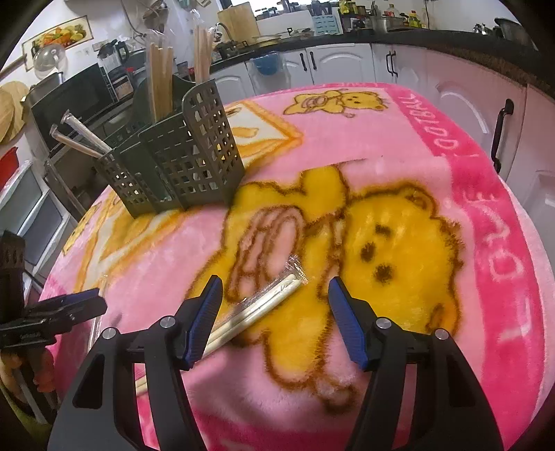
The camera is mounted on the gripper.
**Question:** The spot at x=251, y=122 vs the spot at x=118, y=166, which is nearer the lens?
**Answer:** spot at x=118, y=166

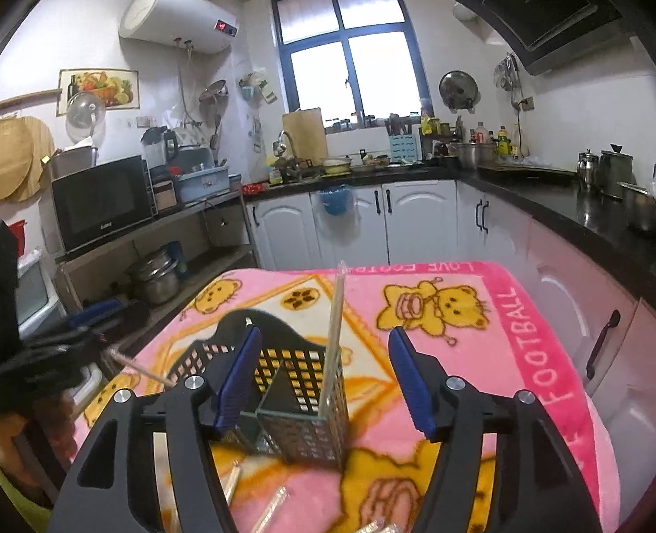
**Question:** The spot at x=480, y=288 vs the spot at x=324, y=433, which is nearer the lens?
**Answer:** spot at x=324, y=433

